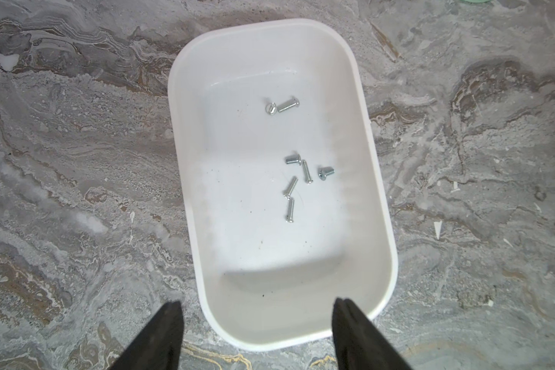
**Question:** what's the side-to-side gap from the fingers to the tiny silvery-grey metal screw at (293,101)
**Answer:** 4 cm right

**Question:** wrist camera vertical offset from the gripper axis to the tiny silvery-grey metal screw at (293,101)
**Answer:** 2 cm up

**Question:** The tiny silvery-grey metal screw at (293,101): how far in front of the fingers, along the direction the hand points?
**Answer:** 21 cm

